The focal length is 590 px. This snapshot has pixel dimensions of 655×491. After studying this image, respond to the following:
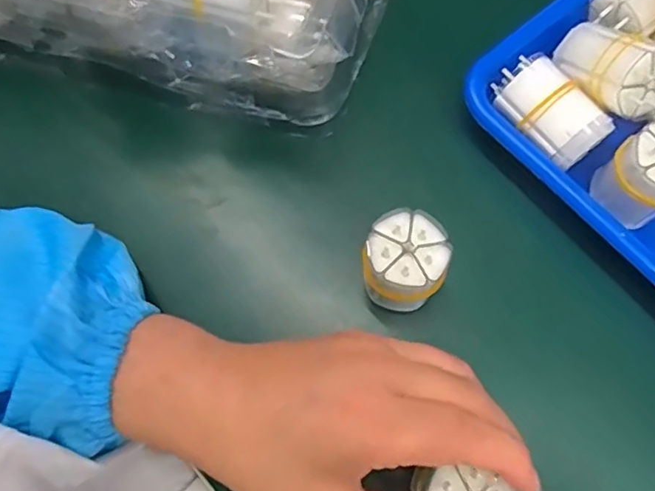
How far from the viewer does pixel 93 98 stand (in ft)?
1.285

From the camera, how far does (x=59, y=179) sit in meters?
0.455

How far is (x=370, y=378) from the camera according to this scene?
0.227 meters

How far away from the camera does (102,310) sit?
268 millimetres

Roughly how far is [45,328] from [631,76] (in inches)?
11.89

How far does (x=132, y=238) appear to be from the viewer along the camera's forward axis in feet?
1.442

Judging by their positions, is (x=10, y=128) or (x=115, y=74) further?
(x=10, y=128)

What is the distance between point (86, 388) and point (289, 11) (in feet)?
0.667

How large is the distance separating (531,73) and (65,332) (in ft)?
0.880

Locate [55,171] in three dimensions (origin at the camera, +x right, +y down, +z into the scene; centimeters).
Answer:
(-21.2, -5.8, 45.2)

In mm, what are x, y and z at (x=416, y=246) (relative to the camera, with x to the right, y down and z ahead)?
(42, 1, 277)

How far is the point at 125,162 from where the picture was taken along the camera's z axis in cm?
42.2

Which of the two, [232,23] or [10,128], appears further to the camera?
[10,128]

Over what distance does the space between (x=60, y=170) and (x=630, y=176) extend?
0.390 m

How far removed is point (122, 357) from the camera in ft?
0.831

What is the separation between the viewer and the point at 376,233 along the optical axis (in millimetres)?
282

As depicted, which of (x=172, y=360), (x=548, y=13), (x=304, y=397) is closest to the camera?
(x=304, y=397)

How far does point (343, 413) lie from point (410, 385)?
0.030 metres

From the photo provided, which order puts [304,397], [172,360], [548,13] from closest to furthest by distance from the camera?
[304,397]
[172,360]
[548,13]

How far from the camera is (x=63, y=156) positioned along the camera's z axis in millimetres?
437

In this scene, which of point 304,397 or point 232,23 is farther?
point 232,23

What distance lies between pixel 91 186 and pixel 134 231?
0.047m

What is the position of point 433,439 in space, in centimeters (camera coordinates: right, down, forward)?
(3.9, 7.2, 22.0)
